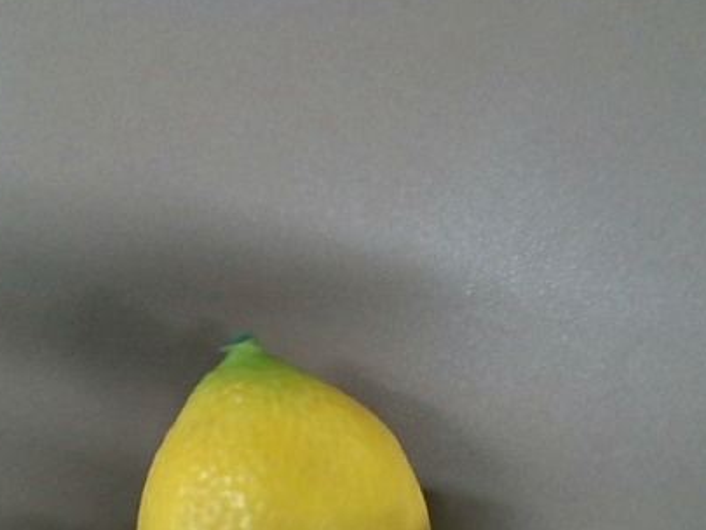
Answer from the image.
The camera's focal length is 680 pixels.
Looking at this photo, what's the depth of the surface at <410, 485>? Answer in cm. Its depth is about 13.8 cm.
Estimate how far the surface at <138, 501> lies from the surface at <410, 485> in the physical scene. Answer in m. 0.071 m or so.
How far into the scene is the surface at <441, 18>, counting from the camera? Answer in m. Its depth is about 0.169 m.
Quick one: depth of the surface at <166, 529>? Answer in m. It's roughly 0.123 m from the lens.
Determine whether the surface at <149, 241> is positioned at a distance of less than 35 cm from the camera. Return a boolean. true
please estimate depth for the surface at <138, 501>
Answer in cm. 16.3 cm from the camera.
